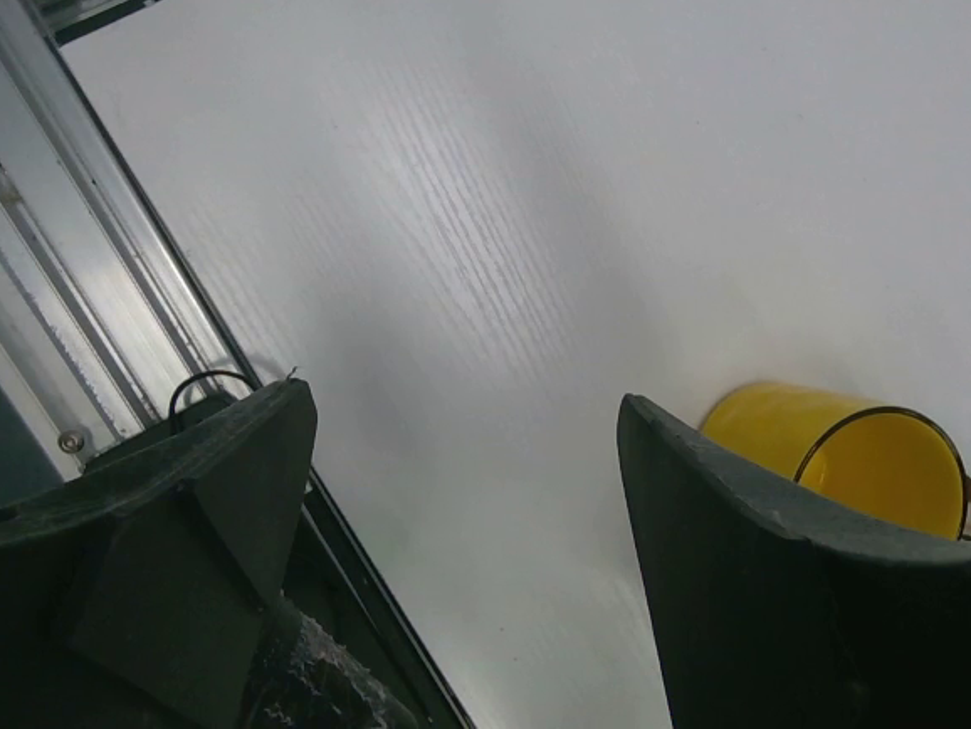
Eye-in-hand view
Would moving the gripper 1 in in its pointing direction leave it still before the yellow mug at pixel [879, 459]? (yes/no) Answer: yes
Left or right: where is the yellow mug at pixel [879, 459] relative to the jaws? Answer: right
